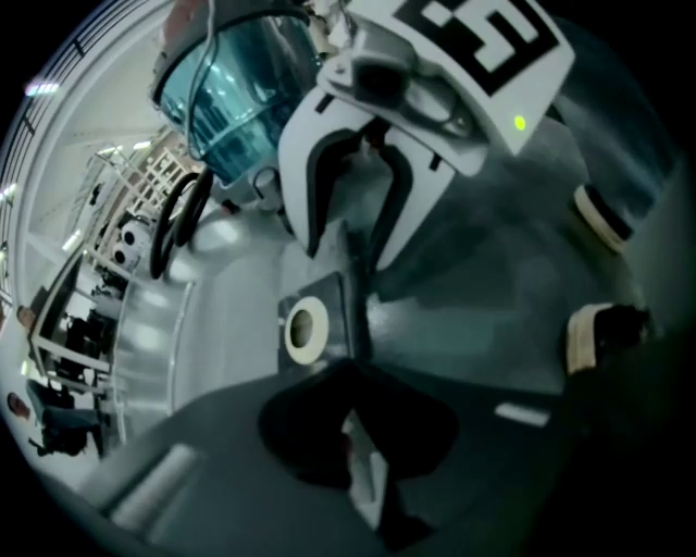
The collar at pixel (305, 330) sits 15.8 centimeters from the camera.
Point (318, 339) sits 14.4 centimeters from the camera.
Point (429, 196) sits 11.5 centimeters from the camera.
